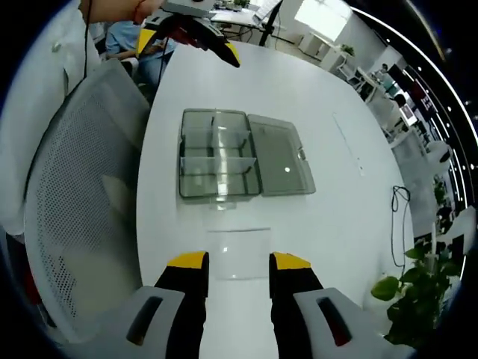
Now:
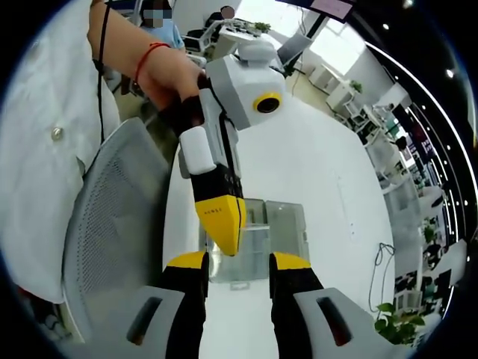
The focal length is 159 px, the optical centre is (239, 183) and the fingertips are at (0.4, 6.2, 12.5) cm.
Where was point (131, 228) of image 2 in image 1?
[106, 166]
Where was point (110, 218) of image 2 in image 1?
[85, 148]
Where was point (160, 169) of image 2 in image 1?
[141, 107]
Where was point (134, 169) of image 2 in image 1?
[114, 104]
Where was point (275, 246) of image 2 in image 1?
[268, 165]
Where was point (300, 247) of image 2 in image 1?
[298, 164]
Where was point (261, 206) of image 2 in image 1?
[243, 119]
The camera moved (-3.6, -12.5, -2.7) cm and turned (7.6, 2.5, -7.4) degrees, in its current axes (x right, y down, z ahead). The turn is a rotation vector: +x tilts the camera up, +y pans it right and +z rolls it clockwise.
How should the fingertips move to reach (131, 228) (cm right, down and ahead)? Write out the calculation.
Same point in image 1: (106, 166)
Lens distortion: too large to triangulate
Depth by eye ≈ 21.3 cm
Right of the camera ≈ -18.2 cm
Down from the camera ≈ 7.6 cm
From the fingertips = (right, down, depth) − fingertips = (-18.2, 7.6, 21.3) − (0.4, 6.2, 12.5) = (-18.6, 1.4, 8.8) cm
Would the fingertips close on that exact spot? no
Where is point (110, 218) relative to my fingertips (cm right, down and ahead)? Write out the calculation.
Same point in image 1: (85, 148)
Lens distortion: too large to triangulate
Depth by eye ≈ 17.2 cm
Right of the camera ≈ -19.1 cm
Down from the camera ≈ 5.1 cm
From the fingertips = (right, down, depth) − fingertips = (-19.1, 5.1, 17.2) − (0.4, 6.2, 12.5) = (-19.5, -1.1, 4.7) cm
Would the fingertips close on that exact spot? no
